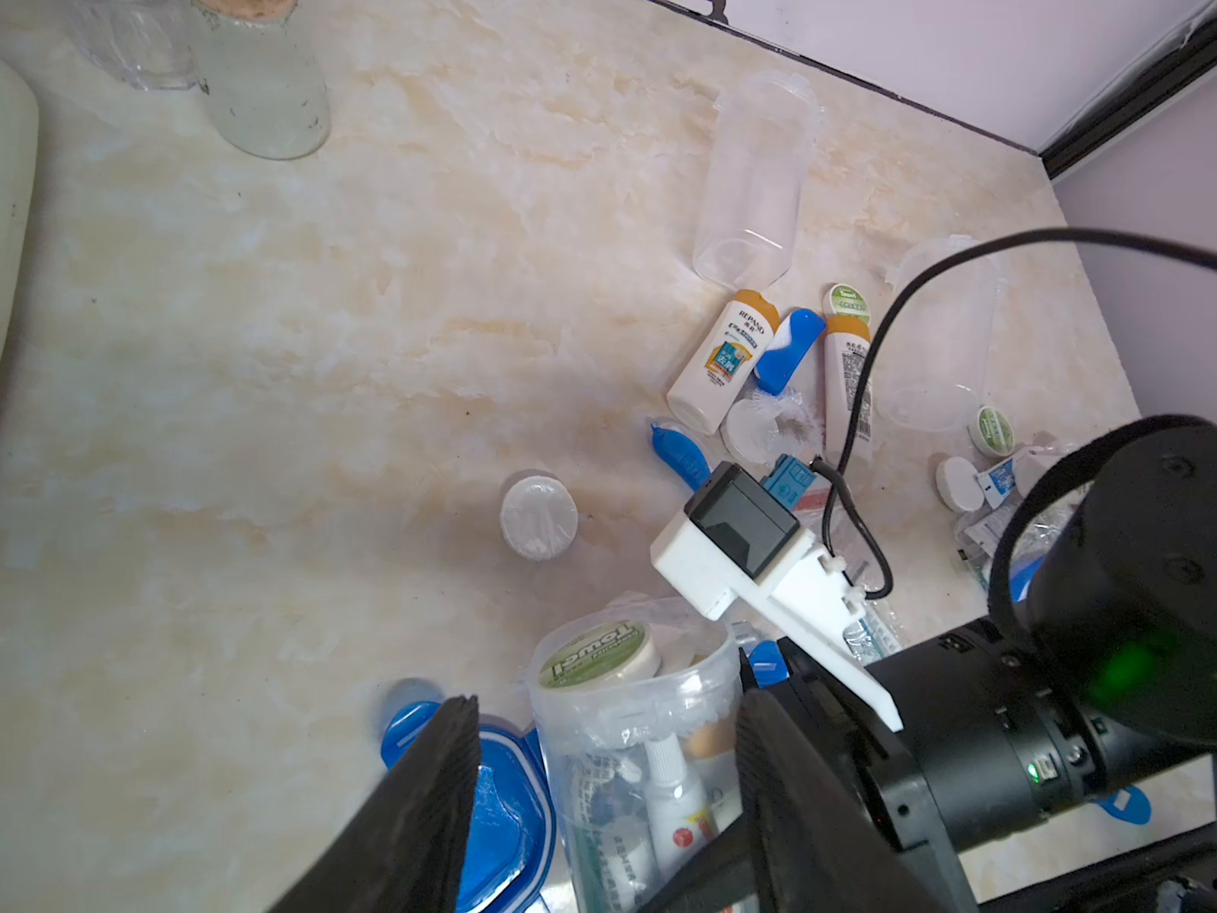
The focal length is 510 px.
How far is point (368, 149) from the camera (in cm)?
33.5
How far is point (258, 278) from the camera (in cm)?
28.7
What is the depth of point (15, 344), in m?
0.24
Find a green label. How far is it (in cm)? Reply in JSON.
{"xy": [596, 653], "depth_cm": 17.9}
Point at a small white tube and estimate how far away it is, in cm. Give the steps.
Position in the image: (672, 799)
Edges: (647, 812), (706, 798)
Apparent size = √((706 - 647)² + (812 - 798)²) = 61 px
True size ≈ 1.9 cm
Distance = focal length × true size / apparent size = 510 × 1.9 / 61 = 15.9 cm
